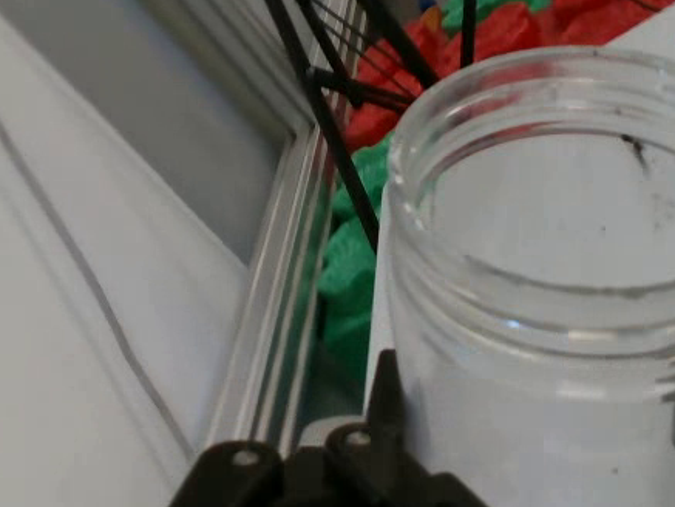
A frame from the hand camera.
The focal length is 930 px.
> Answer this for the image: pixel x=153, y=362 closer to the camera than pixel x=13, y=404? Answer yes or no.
no
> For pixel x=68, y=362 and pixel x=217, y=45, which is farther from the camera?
pixel x=217, y=45
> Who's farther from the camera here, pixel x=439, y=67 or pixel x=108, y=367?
pixel x=439, y=67
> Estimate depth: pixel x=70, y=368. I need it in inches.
29.1 inches
